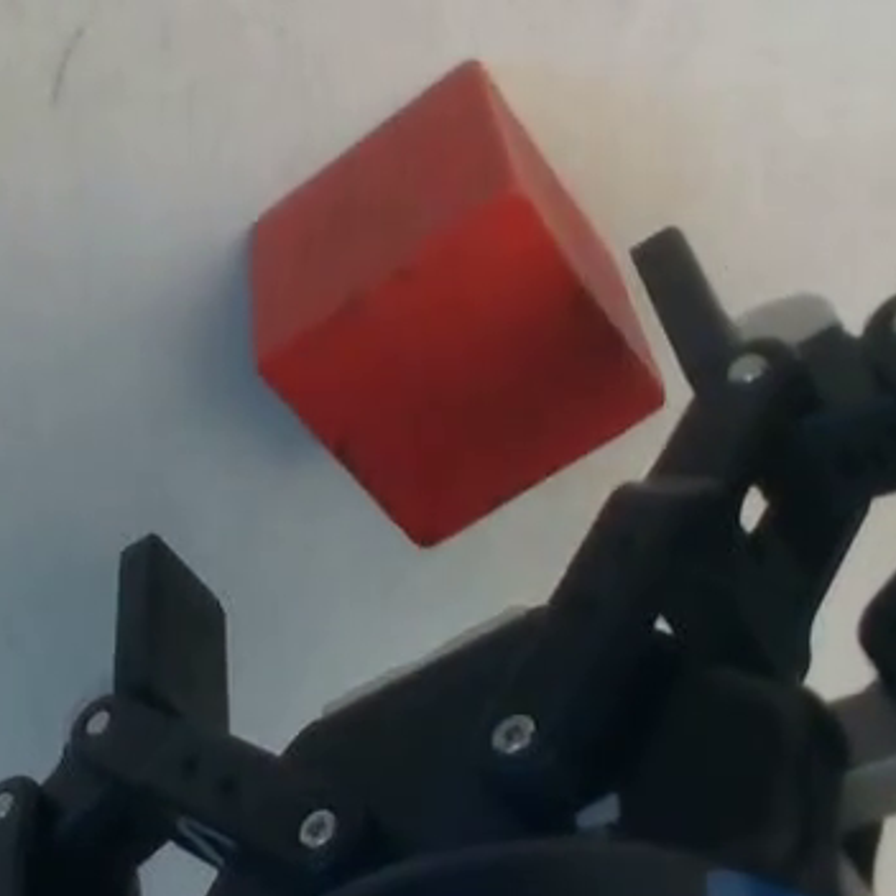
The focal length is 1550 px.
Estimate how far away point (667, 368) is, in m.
0.30
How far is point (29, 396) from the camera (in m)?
0.30
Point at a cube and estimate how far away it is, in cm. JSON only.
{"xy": [448, 325], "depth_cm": 23.5}
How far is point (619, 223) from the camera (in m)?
0.28
